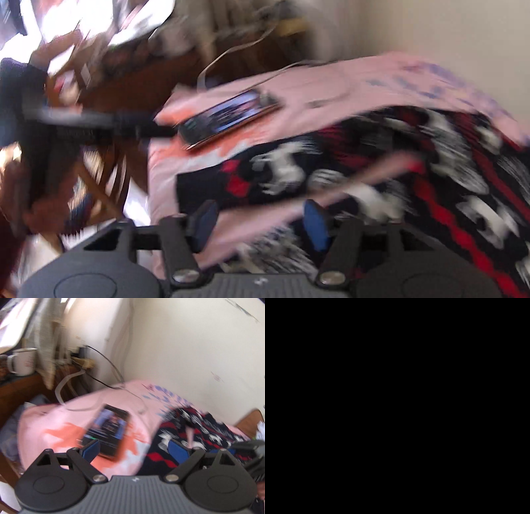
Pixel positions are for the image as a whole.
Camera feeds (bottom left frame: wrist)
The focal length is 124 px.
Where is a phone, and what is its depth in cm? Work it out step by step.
Position in the image: (108, 430)
Endpoints: (90, 424), (123, 437)
Span in pixels = sqrt((123 - 90)^2 + (437 - 424)^2) = 35 px
Real span ≈ 7.8 cm
Depth = focal length * real span / span in pixels = 124 * 7.8 / 35 = 27.6 cm
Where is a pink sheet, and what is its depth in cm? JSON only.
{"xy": [69, 417], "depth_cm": 27.5}
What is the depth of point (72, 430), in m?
0.244
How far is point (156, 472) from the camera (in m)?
0.218
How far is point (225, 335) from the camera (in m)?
0.411
